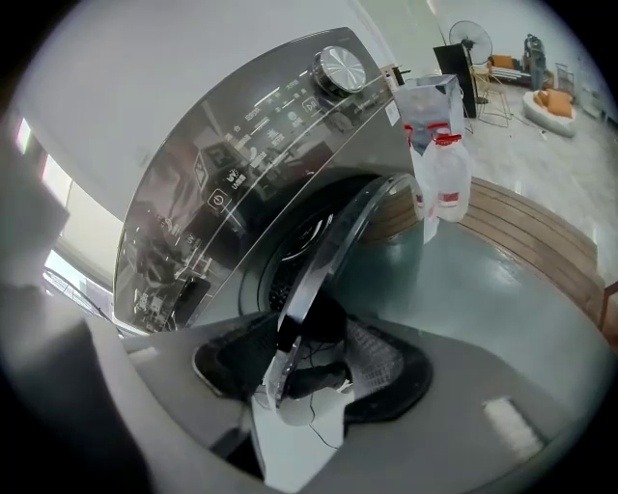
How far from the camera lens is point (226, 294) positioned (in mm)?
183

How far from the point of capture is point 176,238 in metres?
0.12

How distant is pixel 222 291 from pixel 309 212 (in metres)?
0.16

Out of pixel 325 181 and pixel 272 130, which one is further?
pixel 325 181

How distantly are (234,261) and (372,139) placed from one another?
0.25 meters

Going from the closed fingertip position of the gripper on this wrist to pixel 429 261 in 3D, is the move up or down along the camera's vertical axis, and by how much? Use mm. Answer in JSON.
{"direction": "down", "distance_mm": 40}

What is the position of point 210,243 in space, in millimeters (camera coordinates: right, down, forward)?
(-109, 0, 141)

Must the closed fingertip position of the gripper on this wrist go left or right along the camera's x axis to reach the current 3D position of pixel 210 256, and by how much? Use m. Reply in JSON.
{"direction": "left", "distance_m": 0.107}

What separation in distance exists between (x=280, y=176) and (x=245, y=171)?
0.117 ft

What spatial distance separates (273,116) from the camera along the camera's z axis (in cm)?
11.2

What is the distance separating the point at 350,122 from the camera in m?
0.15

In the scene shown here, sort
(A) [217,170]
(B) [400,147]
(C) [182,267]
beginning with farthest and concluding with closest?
(B) [400,147], (C) [182,267], (A) [217,170]

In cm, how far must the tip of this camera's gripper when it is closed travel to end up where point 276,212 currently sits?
10.8

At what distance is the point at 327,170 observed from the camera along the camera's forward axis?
16.7 centimetres

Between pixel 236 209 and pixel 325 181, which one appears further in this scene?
pixel 325 181

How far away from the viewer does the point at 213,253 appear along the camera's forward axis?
147mm

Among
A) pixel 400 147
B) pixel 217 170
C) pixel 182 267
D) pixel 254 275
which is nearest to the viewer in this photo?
pixel 217 170

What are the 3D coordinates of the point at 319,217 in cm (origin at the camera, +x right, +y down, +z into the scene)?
(1.1, -3.5, 19.5)

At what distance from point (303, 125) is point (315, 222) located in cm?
11.7

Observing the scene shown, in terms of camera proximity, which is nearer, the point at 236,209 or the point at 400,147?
the point at 236,209

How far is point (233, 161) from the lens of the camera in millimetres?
116

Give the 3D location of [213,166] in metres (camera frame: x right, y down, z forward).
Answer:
(-0.090, -0.071, 0.111)

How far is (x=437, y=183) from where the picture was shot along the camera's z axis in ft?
1.54

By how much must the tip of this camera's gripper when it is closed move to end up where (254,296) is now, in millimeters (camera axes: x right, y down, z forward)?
(-83, 32, 110)

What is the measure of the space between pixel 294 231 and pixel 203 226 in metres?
0.11

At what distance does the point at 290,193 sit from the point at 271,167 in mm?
35

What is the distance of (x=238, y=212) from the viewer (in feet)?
0.46
